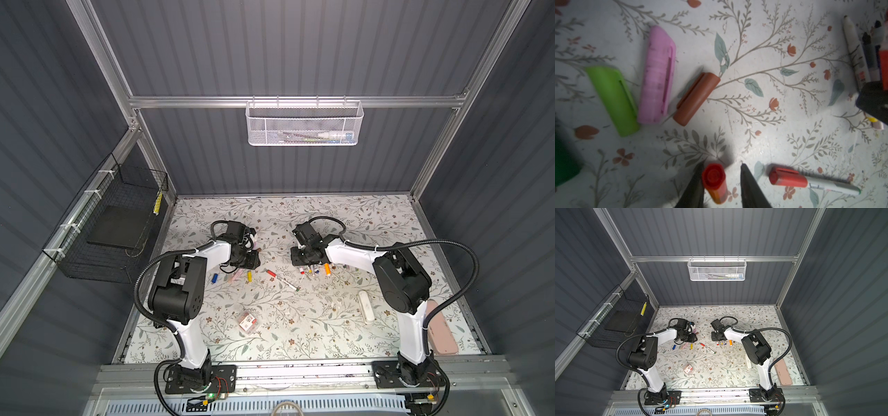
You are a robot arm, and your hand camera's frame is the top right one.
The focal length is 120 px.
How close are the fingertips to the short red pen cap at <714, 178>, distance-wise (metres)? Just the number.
0.016
